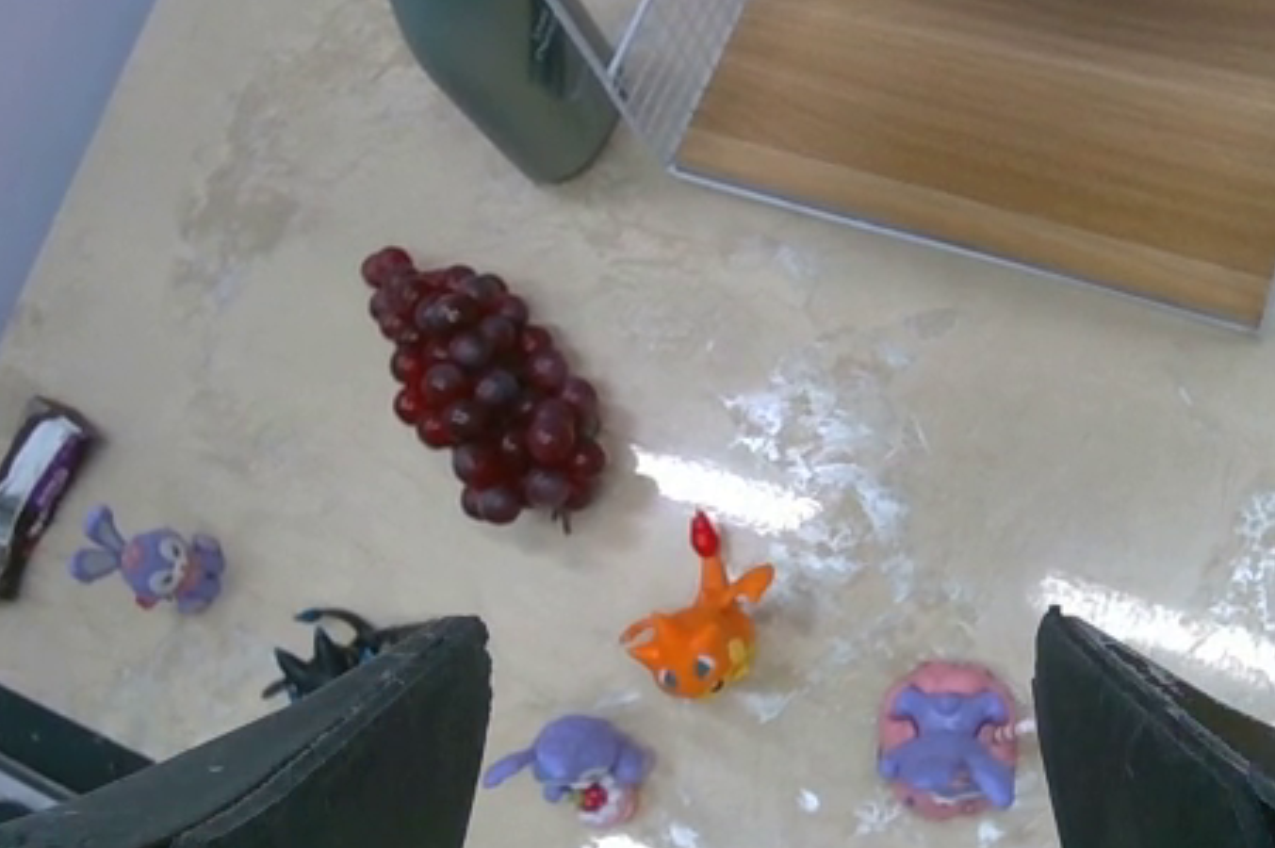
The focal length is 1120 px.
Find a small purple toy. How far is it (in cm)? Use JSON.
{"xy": [173, 572], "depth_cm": 56.4}
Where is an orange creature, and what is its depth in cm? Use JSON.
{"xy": [696, 645], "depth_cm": 45.1}
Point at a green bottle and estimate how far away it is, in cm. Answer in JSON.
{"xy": [482, 29], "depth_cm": 48.4}
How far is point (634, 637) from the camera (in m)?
0.522
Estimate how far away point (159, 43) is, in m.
0.709
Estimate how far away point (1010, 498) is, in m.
0.488
